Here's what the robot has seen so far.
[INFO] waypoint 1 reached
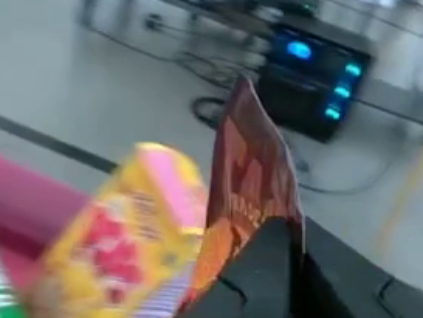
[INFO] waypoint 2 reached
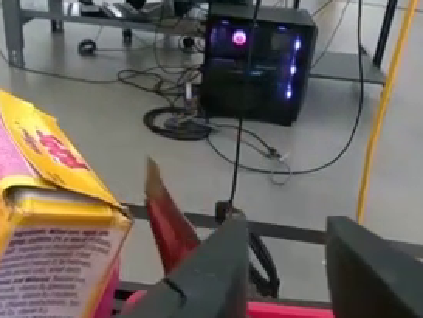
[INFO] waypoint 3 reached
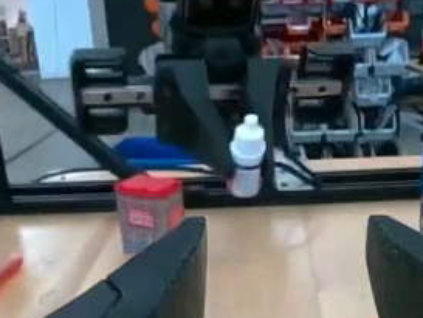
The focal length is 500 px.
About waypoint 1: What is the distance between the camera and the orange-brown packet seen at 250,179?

0.13 meters

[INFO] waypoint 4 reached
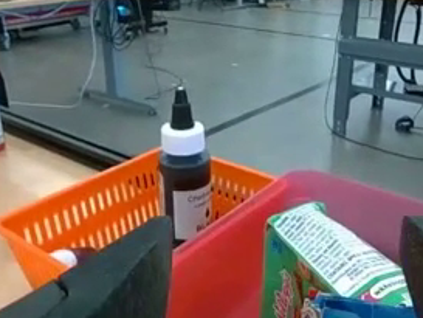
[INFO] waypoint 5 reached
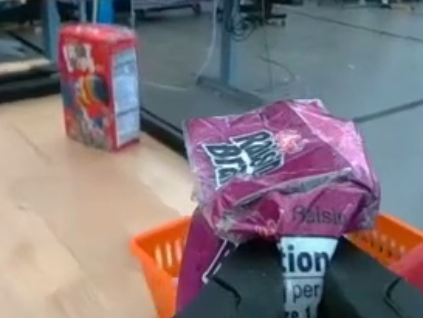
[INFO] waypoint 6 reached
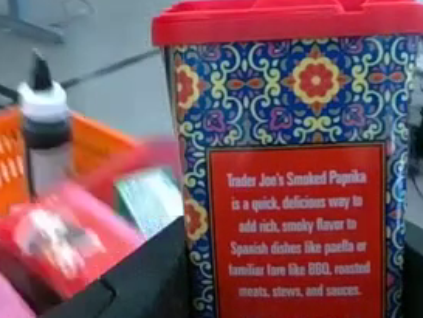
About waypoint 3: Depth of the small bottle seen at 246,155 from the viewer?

0.26 meters

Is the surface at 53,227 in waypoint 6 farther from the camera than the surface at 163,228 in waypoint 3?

nope

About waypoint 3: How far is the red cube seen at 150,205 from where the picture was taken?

0.54 meters

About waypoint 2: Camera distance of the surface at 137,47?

3.00 meters

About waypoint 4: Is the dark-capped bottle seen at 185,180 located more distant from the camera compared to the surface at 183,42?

nope

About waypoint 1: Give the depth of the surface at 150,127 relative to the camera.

2.07 meters

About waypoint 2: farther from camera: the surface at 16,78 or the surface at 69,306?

the surface at 16,78

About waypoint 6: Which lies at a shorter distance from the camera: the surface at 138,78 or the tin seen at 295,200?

the tin seen at 295,200

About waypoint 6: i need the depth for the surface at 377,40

0.08 meters

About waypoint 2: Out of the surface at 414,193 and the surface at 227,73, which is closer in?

the surface at 414,193

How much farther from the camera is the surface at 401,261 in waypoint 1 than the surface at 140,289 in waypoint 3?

1.73 meters

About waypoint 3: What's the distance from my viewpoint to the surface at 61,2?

5.05 meters

